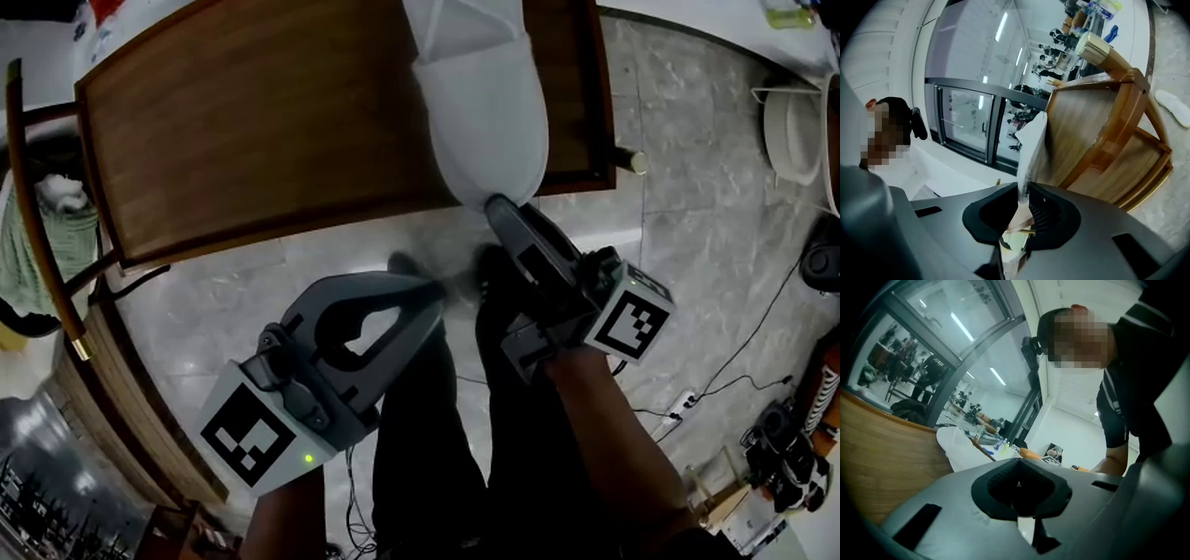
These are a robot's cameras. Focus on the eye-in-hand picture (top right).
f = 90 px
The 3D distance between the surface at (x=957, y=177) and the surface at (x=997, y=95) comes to 108 centimetres.
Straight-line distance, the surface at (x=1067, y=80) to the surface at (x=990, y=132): 95 centimetres.
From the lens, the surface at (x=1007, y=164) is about 121 centimetres away.
